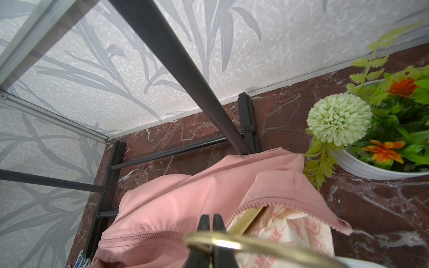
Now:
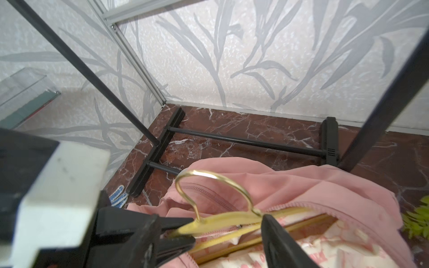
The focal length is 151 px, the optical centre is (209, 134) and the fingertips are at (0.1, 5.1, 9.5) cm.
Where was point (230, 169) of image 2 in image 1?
[144, 198]
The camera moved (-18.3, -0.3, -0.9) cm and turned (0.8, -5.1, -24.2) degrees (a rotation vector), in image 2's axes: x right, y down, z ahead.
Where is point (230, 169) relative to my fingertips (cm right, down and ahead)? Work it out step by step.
Same point in image 1: (144, 198)
Lens distortion: small
With the camera's turn undone = (144, 198) rotated by (-0.8, 5.1, 24.2) degrees = (139, 169)
Disparity in x = 139 − 230 = -91 px
Pixels from centre = 139 − 209 = -70 px
Depth = (focal length × move right − pixels from centre × move ahead) ÷ disparity = (151 × (-18.3) − (-70) × (-0.9)) ÷ (-91) = (-2763.3 − 63) ÷ (-91) = -2826.3 ÷ (-91) = 31.1 cm
Right of the camera ≈ 4.3 cm
Down from the camera ≈ 6.7 cm
From the fingertips = (right, down, depth) − fingertips = (4.3, 6.7, 31.1) − (0.1, 5.1, 9.5) = (4.2, 1.6, 21.6) cm
Is that point where the fingertips would close? no
